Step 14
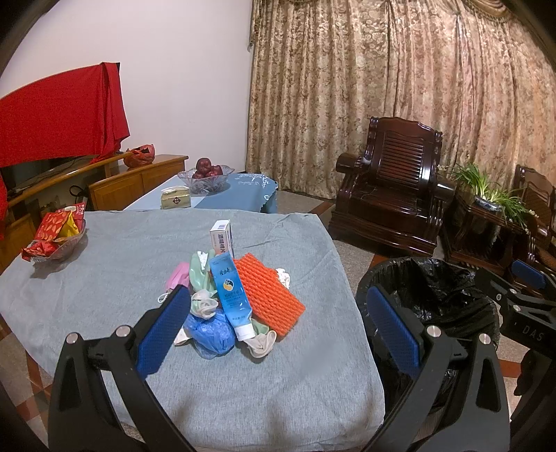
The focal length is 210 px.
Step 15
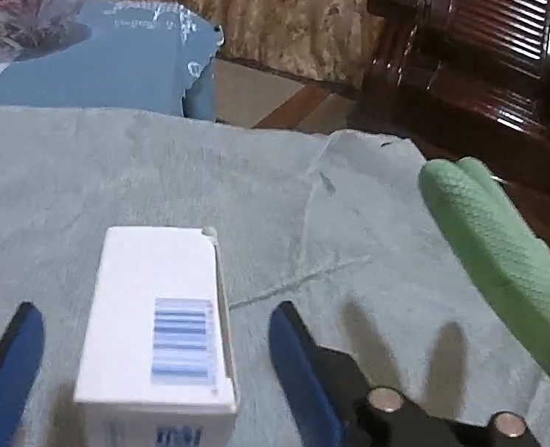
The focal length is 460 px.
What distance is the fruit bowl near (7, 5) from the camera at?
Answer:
16.6 inches
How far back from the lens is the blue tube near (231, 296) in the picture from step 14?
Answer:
12.1 inches
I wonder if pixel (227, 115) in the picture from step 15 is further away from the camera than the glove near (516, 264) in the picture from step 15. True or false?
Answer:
true
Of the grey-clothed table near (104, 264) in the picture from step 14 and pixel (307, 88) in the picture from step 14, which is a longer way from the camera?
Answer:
pixel (307, 88) in the picture from step 14
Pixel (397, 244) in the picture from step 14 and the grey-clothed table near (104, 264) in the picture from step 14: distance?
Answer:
60.2 inches
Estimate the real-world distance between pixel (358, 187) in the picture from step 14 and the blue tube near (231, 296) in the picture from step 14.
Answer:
55.7 inches
